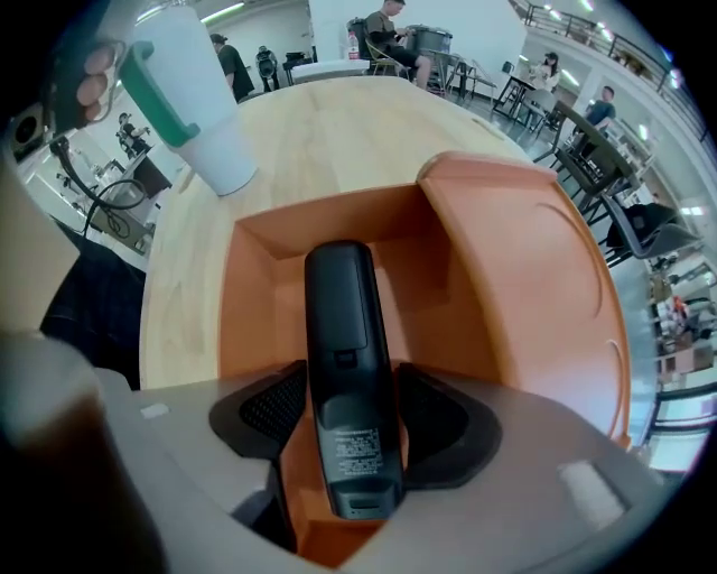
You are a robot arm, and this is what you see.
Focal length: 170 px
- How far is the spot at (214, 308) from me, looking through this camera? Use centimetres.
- Estimated at 13.8 centimetres.
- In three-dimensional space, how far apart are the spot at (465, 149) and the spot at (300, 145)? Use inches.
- Close to 10.6 inches.
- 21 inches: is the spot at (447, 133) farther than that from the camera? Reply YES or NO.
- NO
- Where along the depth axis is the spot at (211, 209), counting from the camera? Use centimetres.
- Depth: 18.9 centimetres.
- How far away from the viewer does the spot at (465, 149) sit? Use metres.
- Somewhere near 0.208 metres.
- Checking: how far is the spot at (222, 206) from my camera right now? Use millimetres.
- It's about 188 millimetres away.
